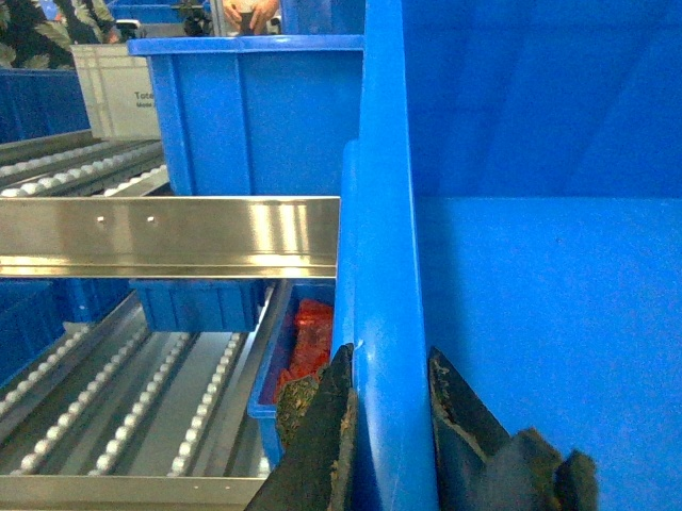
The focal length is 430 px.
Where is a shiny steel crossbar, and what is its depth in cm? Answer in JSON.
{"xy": [169, 233], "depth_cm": 46.9}
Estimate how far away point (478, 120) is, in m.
0.250
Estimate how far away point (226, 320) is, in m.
1.084
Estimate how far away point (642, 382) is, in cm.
23.9
